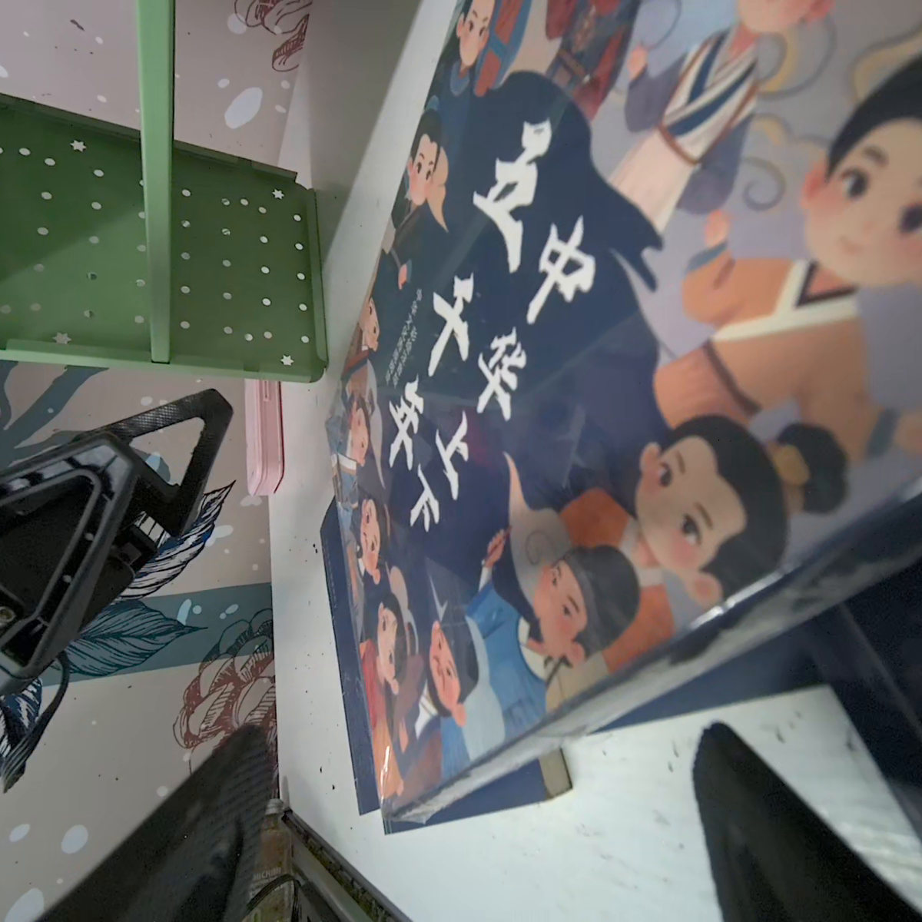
Question: What is the forward (approach-axis) distance from the jaw tips to the colourful cartoon book near (764,244), in millimetres?
Answer: 12 millimetres

Question: How far to the side of the end effector does the colourful cartoon book near (764,244) lie, in millimetres?
Answer: right by 39 millimetres

